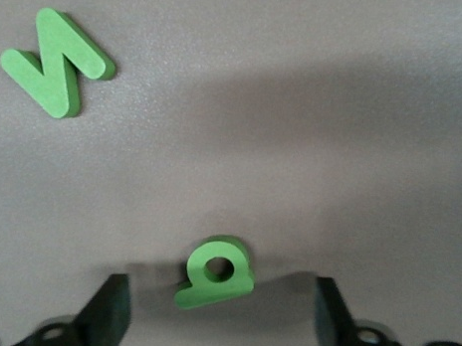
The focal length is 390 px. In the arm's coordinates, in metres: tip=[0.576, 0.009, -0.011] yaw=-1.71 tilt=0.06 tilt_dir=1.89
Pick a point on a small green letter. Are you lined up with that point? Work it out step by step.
Small green letter: pixel (214, 271)
Where the gripper would land: (221, 301)
Error right in the image ≈ -0.002 m
Error up in the image ≈ 0.016 m
Image right, in the arm's axes = (cos(yaw), sin(yaw)) = (cos(-1.71), sin(-1.71)) = (-0.139, -0.990)
Image up, in the arm's axes = (-sin(yaw), cos(yaw)) = (0.990, -0.139)
Move = error right × image right + error up × image up = -0.002 × (-0.139, -0.990) + 0.016 × (0.990, -0.139) = (0.016, 0.000) m
Goal = tip + move = (0.576, 0.009) + (0.016, 0.000) = (0.592, 0.009) m
Distance to move = √(0.016² + 0.000²) = 0.016 m
Lined up (within 0.02 m)? 0.016 < 0.02, so yes
